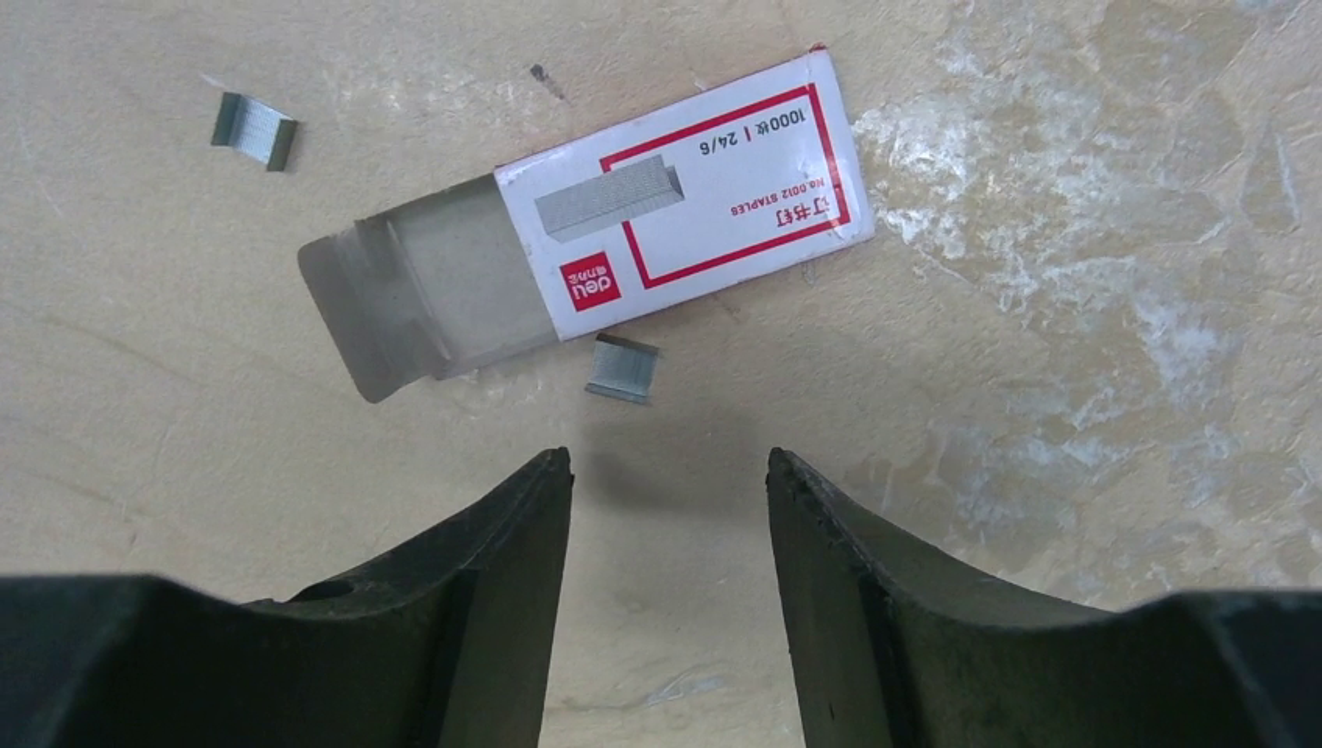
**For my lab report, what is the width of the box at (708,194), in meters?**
0.036

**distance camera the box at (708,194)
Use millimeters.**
131

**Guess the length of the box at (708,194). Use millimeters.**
108

